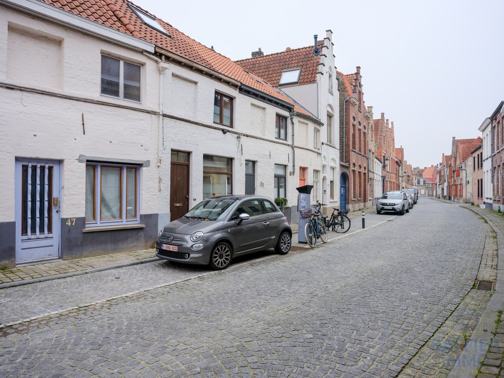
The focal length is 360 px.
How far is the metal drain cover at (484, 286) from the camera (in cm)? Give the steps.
Endpoints: (477, 284), (493, 286)
Real span ≈ 31.4 cm
Apparent span = √((493 - 477)² + (286 - 284)²) = 16 px
Distance = focal length · real span / apparent span = 360 · 31.4 / 16 = 706.5 cm
